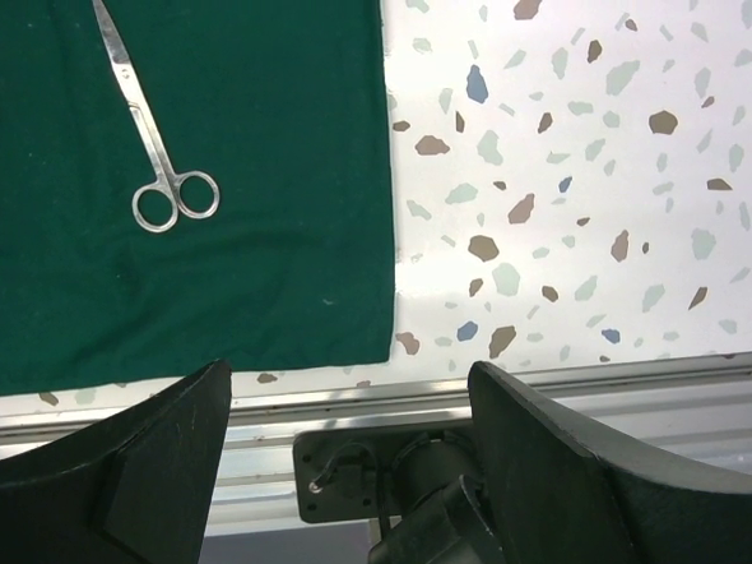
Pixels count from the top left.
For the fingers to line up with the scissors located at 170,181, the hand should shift 4.3 inches to the left.
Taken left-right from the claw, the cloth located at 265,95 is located 2.0 inches to the left.
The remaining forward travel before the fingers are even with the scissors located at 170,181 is 6.8 inches.
